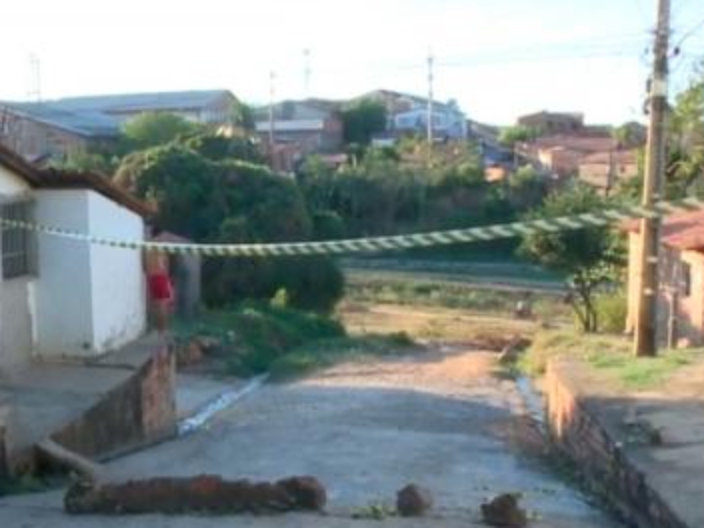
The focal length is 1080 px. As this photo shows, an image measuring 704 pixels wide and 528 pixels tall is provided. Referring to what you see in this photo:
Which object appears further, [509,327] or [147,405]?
[509,327]

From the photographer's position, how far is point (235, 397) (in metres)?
20.8

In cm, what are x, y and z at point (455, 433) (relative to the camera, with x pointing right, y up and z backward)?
(147, -242, -1557)

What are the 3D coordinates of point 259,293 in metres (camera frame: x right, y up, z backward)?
(-2.74, -0.86, -31.65)

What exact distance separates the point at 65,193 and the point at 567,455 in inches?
298

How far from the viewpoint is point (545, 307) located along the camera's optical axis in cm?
3741

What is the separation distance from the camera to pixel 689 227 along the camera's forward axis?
80.9ft

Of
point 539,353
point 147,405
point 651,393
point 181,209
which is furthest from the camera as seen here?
point 181,209

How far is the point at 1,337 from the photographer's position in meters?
13.7

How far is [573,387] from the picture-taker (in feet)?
42.0

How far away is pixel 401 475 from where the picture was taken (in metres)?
11.1

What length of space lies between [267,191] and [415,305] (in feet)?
31.9

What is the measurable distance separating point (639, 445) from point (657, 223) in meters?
8.39

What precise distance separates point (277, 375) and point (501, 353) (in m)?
7.13

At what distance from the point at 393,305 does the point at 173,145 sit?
36.2ft

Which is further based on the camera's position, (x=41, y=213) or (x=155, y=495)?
(x=41, y=213)

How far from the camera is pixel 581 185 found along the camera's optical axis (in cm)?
3758

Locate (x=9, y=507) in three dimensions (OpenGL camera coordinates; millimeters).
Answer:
(-2589, -1837, -7973)

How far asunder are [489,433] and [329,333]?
14.8m

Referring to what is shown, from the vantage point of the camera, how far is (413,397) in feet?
65.1

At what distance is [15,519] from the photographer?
7390 millimetres

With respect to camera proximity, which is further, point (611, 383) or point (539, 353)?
point (539, 353)

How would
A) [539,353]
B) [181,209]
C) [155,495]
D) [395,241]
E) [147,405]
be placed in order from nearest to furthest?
[155,495] → [395,241] → [147,405] → [539,353] → [181,209]
